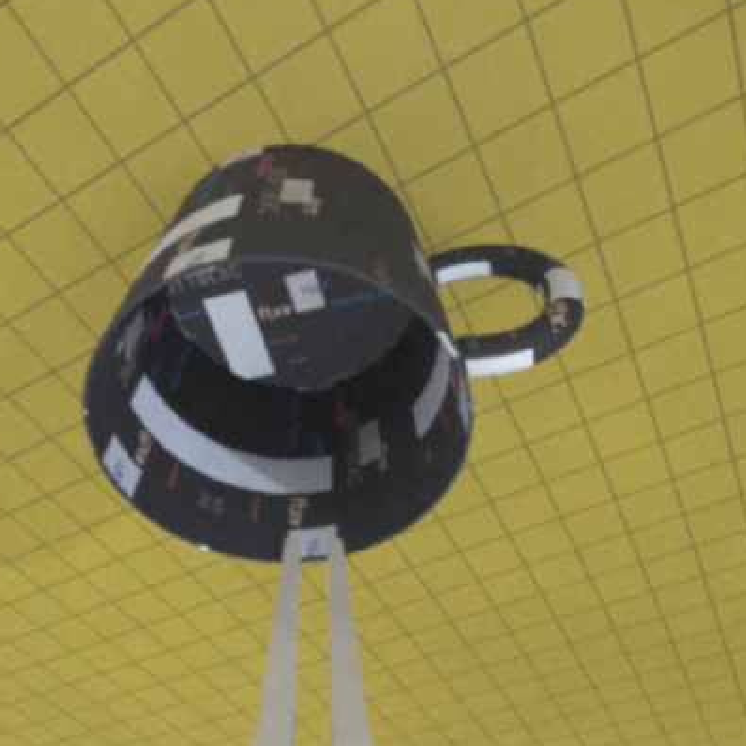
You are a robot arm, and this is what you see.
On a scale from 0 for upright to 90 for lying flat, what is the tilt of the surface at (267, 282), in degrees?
About 90 deg.
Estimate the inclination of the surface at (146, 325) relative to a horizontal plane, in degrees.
About 89 deg.
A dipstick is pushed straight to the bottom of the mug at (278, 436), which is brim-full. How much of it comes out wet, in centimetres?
About 8.3 cm.
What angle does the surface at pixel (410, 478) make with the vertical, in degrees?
About 1 deg.
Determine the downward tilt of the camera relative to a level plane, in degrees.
About 56 deg.
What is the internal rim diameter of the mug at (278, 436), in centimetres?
About 9.0 cm.
